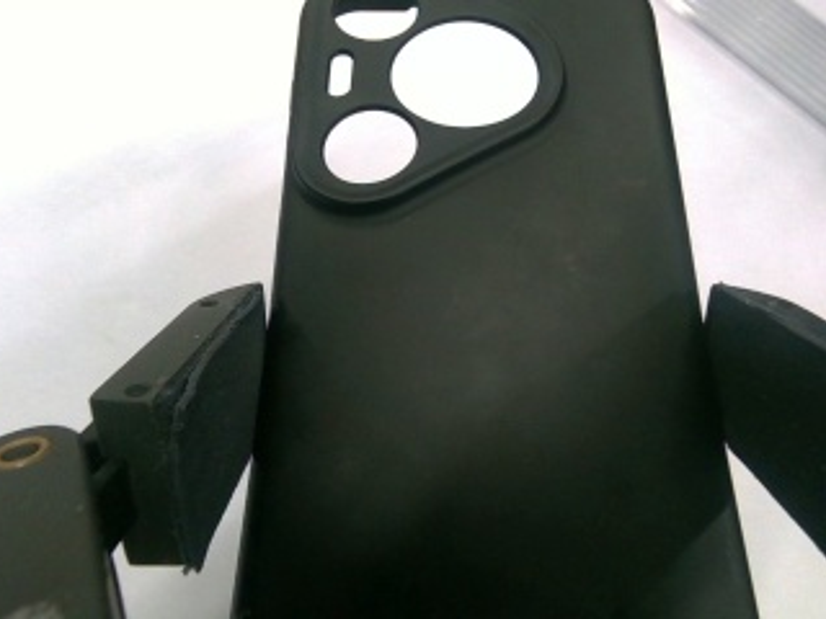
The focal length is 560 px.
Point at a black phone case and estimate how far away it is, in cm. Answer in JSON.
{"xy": [491, 478], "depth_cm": 7.8}
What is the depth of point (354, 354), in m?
0.085
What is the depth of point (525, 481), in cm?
7.7
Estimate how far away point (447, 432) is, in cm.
8.0
